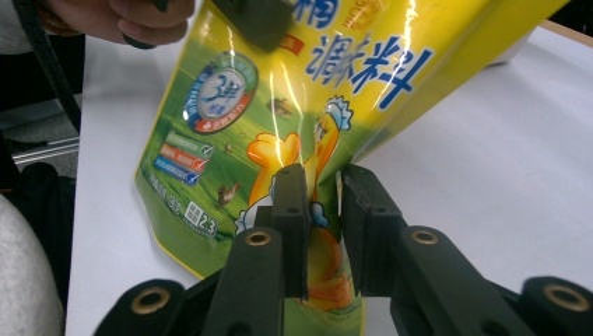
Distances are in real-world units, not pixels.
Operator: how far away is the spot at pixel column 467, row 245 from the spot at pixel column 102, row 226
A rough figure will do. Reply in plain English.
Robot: That's roughly 196 millimeters.
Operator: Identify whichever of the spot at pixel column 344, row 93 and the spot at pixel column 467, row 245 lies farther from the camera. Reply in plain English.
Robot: The spot at pixel column 467, row 245 is farther.
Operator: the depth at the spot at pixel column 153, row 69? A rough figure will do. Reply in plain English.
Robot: Roughly 270 millimeters.
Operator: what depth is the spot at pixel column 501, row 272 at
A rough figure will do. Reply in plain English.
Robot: 152 millimeters or so.
